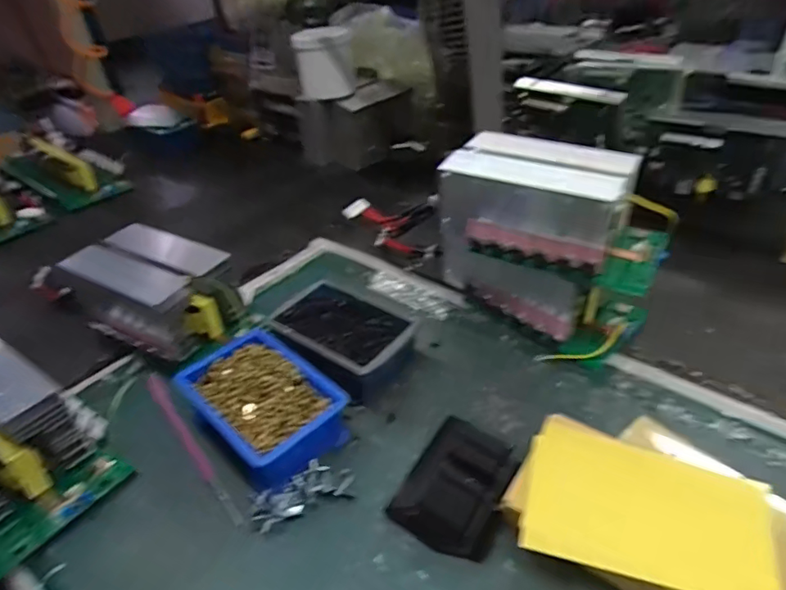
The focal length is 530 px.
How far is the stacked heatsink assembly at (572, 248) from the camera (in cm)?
57.3
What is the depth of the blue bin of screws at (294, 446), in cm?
49.2
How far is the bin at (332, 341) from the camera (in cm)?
56.1
